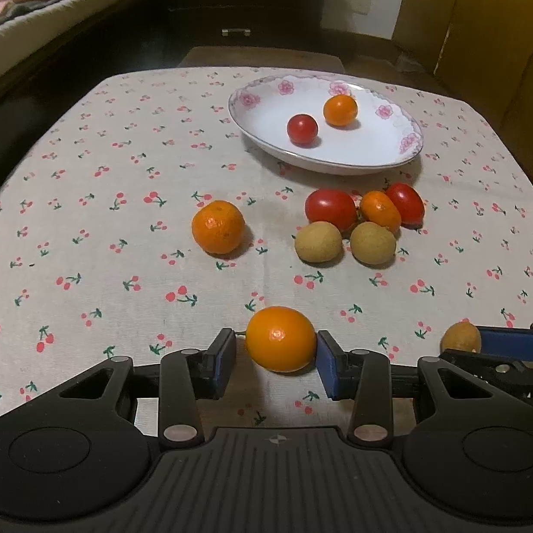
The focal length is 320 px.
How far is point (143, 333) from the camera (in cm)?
17.4
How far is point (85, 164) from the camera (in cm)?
25.4
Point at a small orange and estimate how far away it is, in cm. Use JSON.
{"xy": [340, 110], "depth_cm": 29.8}
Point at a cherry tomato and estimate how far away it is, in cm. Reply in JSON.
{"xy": [302, 128], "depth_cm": 27.0}
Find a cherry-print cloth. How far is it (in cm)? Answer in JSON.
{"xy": [106, 214], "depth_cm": 22.2}
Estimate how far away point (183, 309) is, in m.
0.187
